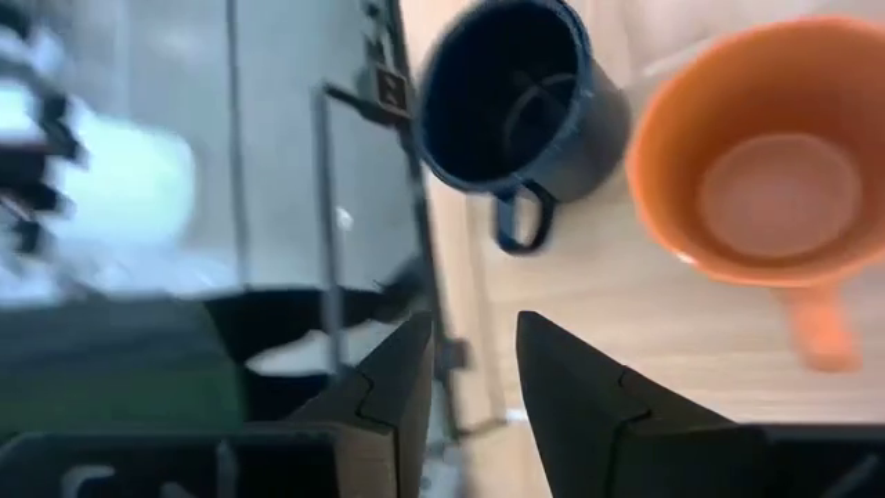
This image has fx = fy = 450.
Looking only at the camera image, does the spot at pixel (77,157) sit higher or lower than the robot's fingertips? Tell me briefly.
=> The spot at pixel (77,157) is higher in the camera image.
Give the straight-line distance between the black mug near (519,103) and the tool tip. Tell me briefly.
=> Approximately 22.1cm.
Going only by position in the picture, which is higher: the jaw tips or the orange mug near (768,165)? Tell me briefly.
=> In the picture, the orange mug near (768,165) appears higher than the jaw tips.
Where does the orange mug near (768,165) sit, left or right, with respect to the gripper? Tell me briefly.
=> Confirmed: right.
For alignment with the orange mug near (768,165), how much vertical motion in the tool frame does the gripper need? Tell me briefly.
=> Looks like 2.0cm up.
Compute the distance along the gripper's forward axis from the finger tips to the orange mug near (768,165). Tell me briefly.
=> I'd say 12.0cm.
